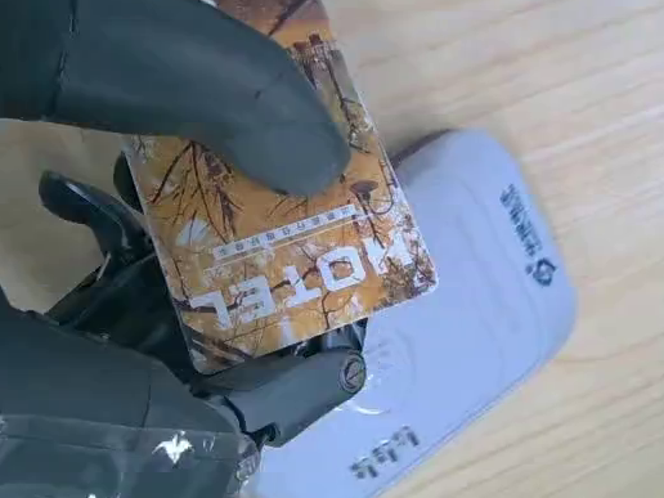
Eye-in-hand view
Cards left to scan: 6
What's the range from the camera to pixel (x=484, y=0)? Roughly is fine. Reply in plain English.

19 cm from the camera.

Could you estimate how far the card located at (x=290, y=220) is from the camera? Roughly is fine. Reply in plain English.

Maybe 12 cm.

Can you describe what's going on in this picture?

A dark robotic hand is gripping an orange card printed with bare tree branches and the word HOTEL. Behind it, a pale, rounded device with a small dark logo lies on a light wood-grain surface.

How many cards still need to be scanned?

6 cards

Any idea how far the reader located at (x=457, y=349) is from the card located at (x=290, y=220)? Roughly is fine. Reply in plain English.

Somewhere around 8 cm.

is the reader located at (x=457, y=349) further away than 30 cm from cam
Answer yes or no.

no

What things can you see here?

I can see a dark robotic hand, a printed card, and a pale device with rounded corners on a wood-grain surface.

